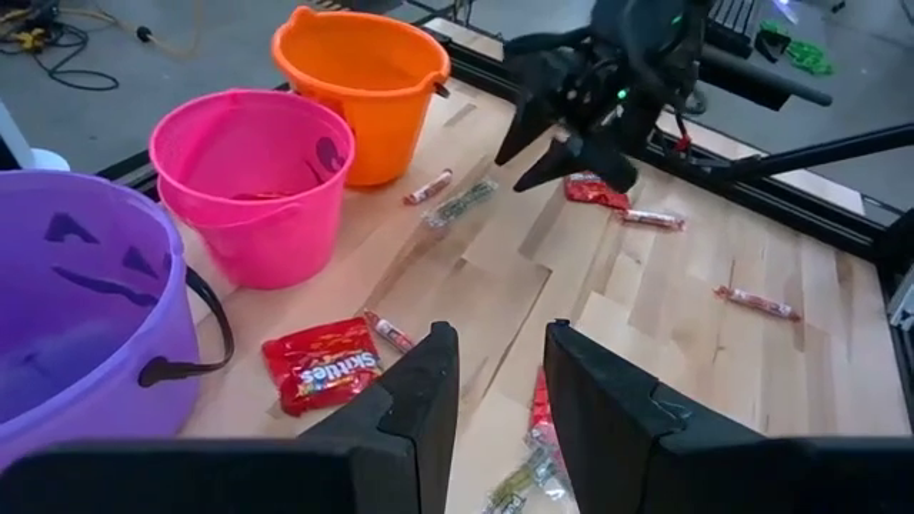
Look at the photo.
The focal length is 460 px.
Need the left-right offset of the purple bucket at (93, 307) wrt the fingertips.
Answer:
27.4 cm left, roughly.
